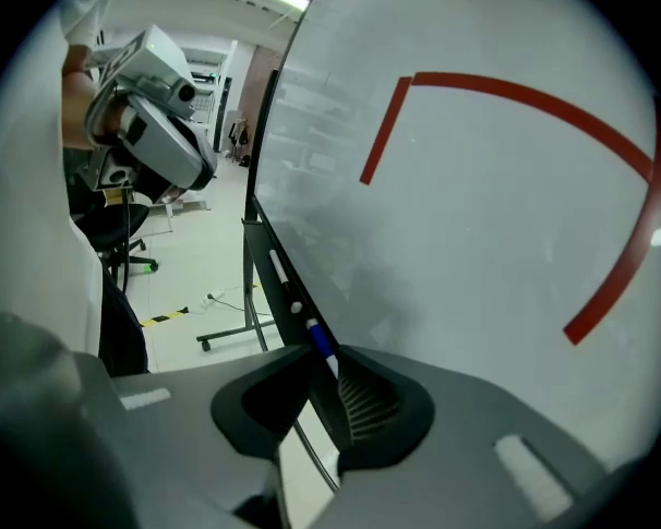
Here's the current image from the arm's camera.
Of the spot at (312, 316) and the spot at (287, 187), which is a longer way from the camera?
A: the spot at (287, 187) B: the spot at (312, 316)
A: the spot at (287, 187)
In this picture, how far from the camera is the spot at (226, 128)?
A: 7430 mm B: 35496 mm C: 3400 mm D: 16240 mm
C: 3400 mm
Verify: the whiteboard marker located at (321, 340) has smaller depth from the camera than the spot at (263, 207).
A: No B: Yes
B: Yes
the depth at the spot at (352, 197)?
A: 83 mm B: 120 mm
B: 120 mm
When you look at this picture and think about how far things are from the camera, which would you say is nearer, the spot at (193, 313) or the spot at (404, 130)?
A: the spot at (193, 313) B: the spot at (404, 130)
B: the spot at (404, 130)
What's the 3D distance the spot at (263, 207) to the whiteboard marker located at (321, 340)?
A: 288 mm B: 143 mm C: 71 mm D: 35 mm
A: 288 mm
